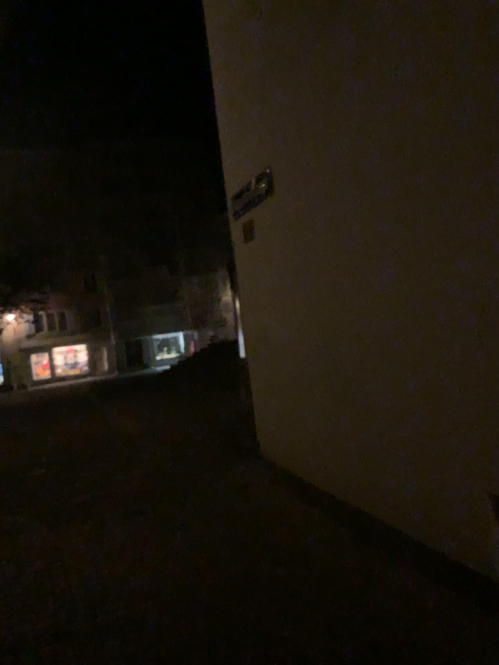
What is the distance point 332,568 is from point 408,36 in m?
2.78

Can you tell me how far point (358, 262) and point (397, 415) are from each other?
894 millimetres

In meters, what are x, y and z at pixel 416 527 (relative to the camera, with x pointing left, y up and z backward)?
(-0.90, -1.08, -3.01)

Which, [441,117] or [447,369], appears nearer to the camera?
[441,117]

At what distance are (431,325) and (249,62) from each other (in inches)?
107

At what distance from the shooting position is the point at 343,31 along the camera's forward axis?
3.10 metres

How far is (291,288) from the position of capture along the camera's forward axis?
4121 millimetres

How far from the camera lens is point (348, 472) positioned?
11.9ft

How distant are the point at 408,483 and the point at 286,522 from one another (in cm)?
116

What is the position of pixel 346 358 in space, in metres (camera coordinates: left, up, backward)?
(-0.61, -0.21, -3.51)

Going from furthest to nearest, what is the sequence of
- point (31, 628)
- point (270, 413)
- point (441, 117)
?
point (270, 413) > point (31, 628) > point (441, 117)

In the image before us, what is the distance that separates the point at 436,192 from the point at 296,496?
268 centimetres

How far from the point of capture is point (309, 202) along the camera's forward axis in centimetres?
369

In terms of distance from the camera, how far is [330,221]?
347 centimetres

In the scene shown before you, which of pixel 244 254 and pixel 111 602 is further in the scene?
pixel 244 254

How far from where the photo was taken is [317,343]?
151 inches

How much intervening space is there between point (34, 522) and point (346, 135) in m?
3.89

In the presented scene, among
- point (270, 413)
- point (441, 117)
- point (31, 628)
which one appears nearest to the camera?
point (441, 117)

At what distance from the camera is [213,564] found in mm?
3424

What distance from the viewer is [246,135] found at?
4.57m

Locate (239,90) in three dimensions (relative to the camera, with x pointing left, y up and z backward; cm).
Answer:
(8, 193, -462)

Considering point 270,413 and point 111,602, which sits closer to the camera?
point 111,602

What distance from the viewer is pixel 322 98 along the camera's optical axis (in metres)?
3.37
